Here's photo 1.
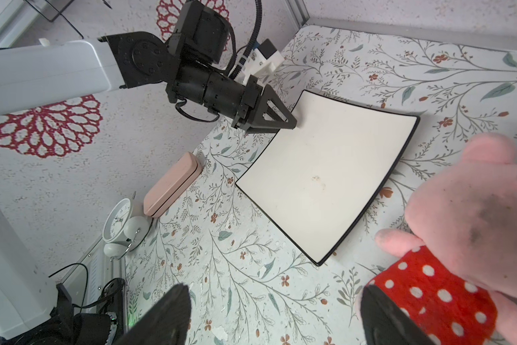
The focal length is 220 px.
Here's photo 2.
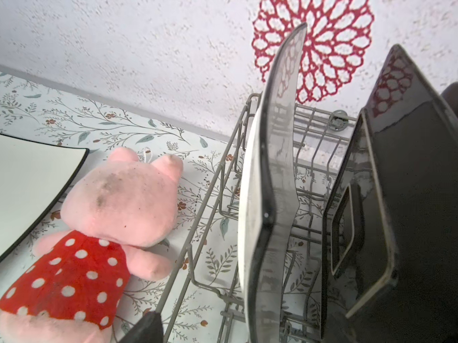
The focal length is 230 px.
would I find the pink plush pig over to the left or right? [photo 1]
Right.

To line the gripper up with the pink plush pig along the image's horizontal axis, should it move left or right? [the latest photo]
Left.

